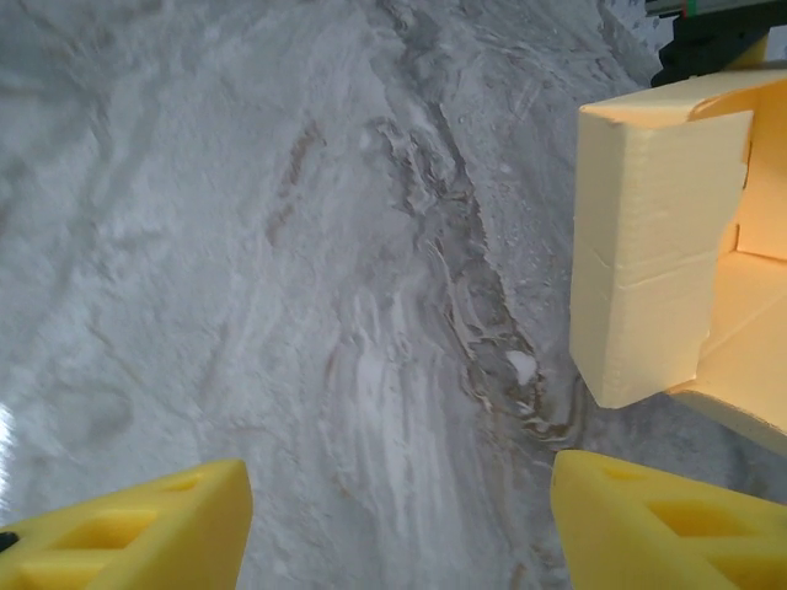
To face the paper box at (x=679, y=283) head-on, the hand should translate 9.4 centimeters right and 0.8 centimeters up.
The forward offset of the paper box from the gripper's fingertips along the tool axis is 7.6 centimeters.
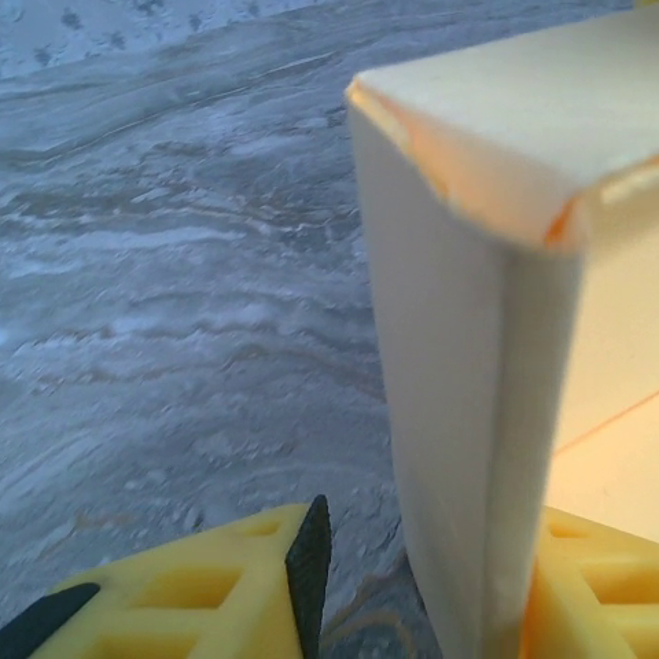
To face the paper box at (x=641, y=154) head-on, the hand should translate 2.0 centimeters right and 6.5 centimeters up.
